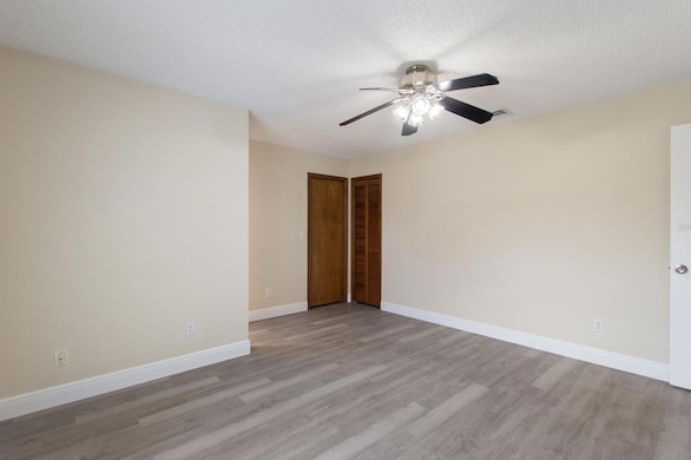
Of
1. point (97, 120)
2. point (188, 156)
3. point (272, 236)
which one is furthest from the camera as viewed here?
point (272, 236)

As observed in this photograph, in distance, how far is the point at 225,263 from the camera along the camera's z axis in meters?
3.09

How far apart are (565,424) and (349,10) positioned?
2.90 metres

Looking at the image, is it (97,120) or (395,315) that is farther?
(395,315)

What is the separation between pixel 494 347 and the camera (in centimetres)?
345

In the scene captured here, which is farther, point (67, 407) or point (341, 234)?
point (341, 234)

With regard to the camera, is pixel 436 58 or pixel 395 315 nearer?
pixel 436 58

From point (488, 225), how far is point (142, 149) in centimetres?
368

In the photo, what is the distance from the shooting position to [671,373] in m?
2.59

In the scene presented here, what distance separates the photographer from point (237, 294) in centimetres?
317

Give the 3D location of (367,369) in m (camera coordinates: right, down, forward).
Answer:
(0.20, 1.27, 2.88)

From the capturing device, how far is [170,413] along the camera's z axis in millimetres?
2195

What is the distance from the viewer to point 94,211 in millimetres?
2401

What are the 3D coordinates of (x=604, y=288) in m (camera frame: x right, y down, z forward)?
(2.43, 0.55, 2.99)

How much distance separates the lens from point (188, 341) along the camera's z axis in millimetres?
2868

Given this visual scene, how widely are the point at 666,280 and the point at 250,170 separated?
4.52 m

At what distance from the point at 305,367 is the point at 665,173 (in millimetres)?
3530

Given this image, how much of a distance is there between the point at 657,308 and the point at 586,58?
2.17m

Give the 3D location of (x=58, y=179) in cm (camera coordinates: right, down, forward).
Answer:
(-208, -36, 226)

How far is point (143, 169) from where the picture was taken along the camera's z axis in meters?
2.61

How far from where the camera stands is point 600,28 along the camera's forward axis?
6.18 feet

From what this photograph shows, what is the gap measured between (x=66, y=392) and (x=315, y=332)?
2314 millimetres

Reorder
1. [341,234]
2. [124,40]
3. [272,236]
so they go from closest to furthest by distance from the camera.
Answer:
[124,40]
[272,236]
[341,234]
